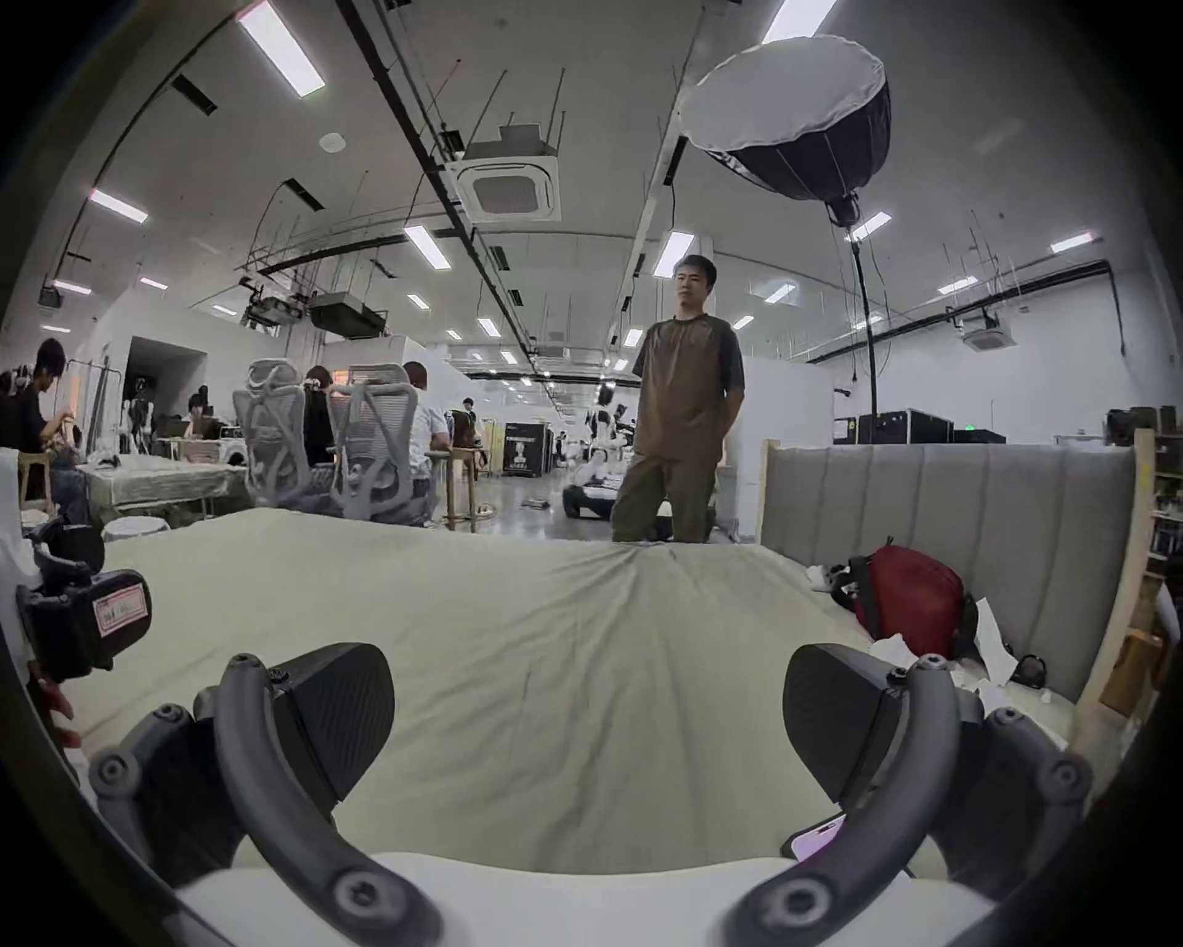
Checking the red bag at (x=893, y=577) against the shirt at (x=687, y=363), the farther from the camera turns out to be the shirt.
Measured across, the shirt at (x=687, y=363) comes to 43 cm.
